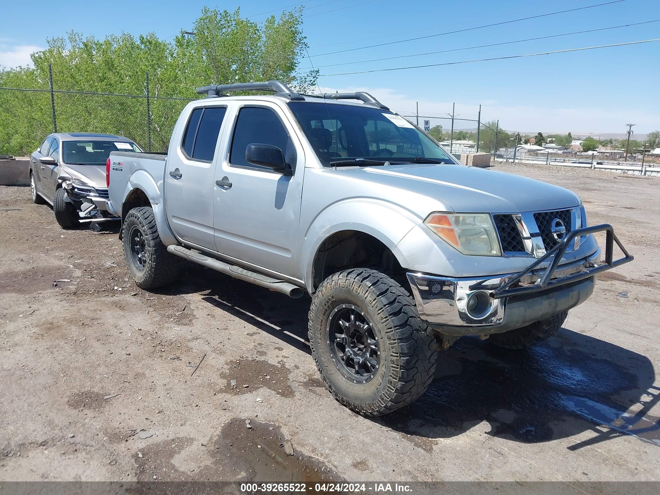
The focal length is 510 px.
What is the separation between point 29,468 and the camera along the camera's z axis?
2.80 m

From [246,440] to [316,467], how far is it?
490 millimetres

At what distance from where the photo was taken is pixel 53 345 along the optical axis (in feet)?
14.2

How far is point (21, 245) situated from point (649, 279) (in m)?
9.05

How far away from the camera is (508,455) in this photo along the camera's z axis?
310 centimetres

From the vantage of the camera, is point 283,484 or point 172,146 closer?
point 283,484

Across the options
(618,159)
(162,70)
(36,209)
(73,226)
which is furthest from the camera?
(618,159)

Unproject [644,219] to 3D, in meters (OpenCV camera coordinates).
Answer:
(6.99, -0.62, 11.45)

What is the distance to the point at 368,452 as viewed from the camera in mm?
3074

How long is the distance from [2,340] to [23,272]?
234 centimetres

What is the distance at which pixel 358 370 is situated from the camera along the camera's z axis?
3.52 metres

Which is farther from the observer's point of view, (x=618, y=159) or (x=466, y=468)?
(x=618, y=159)

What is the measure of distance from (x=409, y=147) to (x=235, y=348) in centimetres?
233

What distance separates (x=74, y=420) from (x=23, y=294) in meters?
2.91

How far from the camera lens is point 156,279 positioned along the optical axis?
18.6 feet

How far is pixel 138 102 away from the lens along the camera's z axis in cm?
1914

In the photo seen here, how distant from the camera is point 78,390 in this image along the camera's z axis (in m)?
3.62

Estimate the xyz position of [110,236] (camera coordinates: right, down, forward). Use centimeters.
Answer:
(-373, -19, 873)

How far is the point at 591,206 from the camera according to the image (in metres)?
13.0

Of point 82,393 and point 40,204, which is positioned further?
point 40,204

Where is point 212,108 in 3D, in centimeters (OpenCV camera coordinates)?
(-115, -136, 504)

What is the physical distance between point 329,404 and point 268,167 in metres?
1.86

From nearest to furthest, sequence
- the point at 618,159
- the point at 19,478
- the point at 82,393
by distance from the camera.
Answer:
1. the point at 19,478
2. the point at 82,393
3. the point at 618,159
